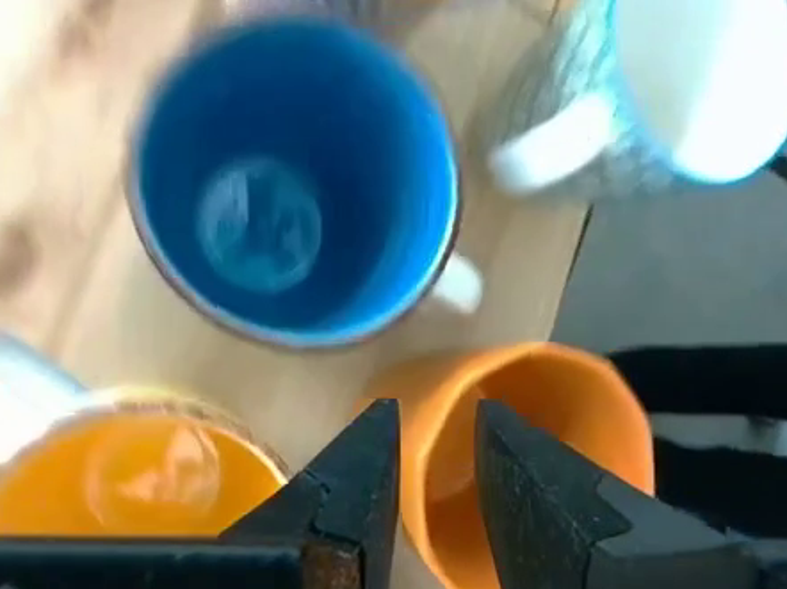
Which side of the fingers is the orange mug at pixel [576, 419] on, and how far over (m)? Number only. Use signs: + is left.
-0.058
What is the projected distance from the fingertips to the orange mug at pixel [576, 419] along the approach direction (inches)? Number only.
3.7
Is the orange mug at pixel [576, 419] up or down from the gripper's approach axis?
down
